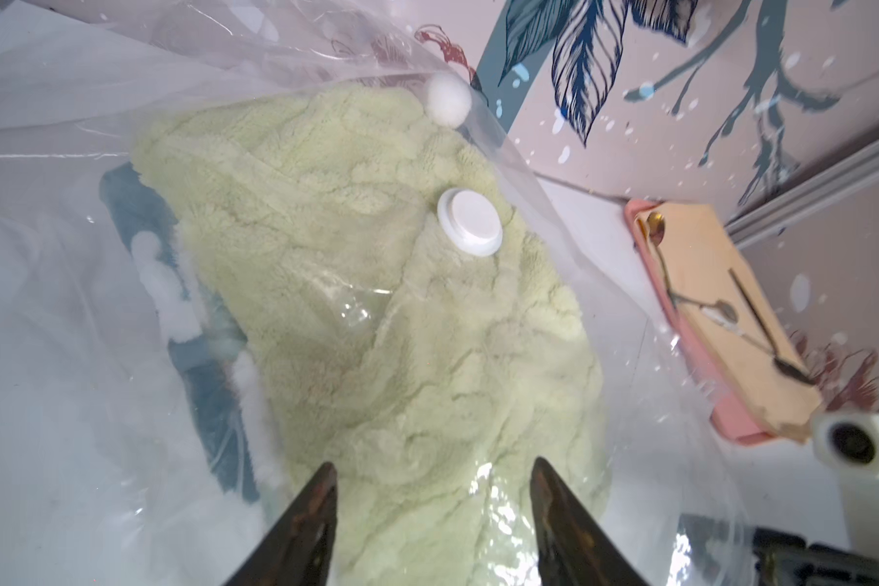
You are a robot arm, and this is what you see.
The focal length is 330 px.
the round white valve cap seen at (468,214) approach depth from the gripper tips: 0.16 m
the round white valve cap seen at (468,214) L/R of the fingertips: Right
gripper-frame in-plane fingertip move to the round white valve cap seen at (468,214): Right 0.02 m, then up 0.03 m
